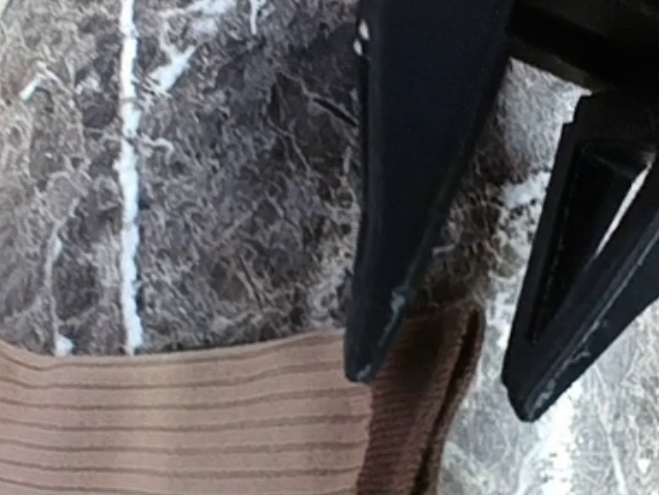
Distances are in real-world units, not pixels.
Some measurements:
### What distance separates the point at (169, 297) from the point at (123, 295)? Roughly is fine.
15 mm.

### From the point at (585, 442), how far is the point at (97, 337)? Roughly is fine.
149 mm.

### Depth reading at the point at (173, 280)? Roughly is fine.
173 mm.

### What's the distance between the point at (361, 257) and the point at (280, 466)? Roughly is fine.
70 mm.

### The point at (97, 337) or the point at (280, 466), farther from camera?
The point at (97, 337).

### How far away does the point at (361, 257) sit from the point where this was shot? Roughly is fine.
99 mm.

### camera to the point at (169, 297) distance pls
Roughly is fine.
172 mm.

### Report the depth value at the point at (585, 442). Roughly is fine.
155 mm.

